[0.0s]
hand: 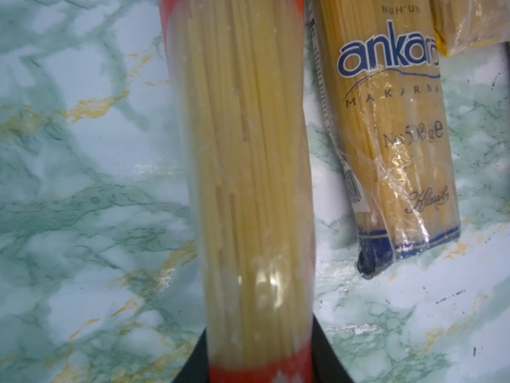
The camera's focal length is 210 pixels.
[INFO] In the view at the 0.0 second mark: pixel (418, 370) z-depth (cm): 17
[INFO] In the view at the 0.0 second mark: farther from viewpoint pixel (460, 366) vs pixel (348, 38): pixel (460, 366)
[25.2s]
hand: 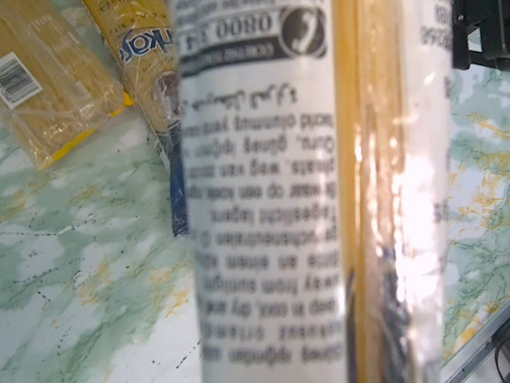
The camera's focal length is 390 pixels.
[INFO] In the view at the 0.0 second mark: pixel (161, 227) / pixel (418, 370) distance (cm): 22
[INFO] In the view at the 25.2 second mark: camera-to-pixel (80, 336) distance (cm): 31
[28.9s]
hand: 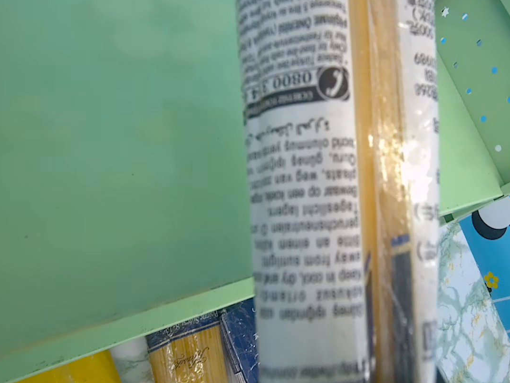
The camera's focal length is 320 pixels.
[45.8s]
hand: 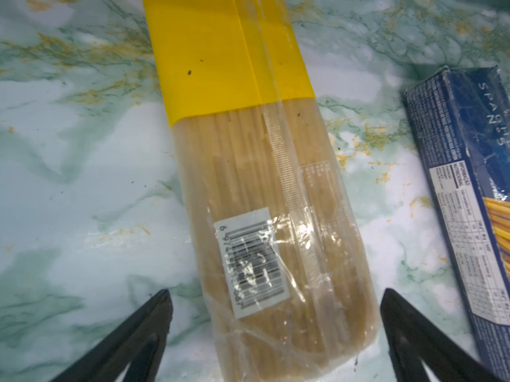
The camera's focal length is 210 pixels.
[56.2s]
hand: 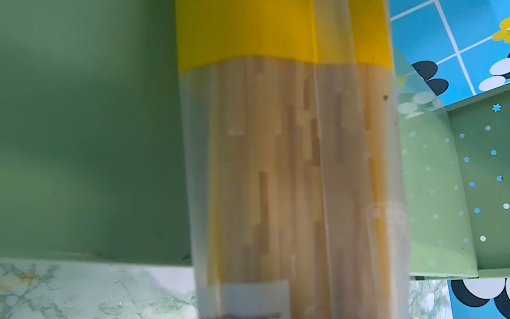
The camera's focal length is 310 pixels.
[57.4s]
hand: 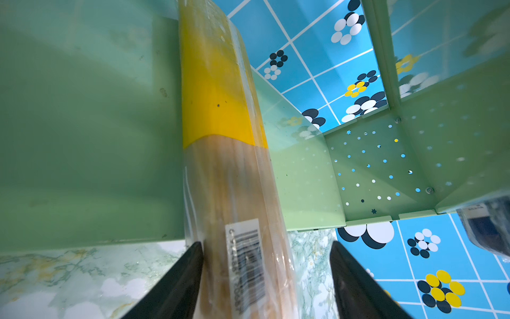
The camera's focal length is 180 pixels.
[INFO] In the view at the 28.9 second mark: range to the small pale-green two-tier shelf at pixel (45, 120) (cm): 16
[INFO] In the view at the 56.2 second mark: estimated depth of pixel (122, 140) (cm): 10
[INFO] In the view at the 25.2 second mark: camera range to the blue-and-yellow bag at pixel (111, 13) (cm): 34
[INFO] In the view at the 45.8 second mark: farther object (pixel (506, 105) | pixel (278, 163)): pixel (506, 105)
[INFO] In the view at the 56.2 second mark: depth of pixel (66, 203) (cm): 8
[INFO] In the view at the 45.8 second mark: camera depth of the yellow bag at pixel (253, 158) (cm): 10
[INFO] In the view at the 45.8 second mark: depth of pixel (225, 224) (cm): 10
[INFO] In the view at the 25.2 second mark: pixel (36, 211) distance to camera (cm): 33
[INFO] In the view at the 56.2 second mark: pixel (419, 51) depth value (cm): 44
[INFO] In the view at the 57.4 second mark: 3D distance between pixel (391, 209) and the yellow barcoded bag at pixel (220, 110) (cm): 35
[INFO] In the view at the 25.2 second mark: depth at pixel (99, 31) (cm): 35
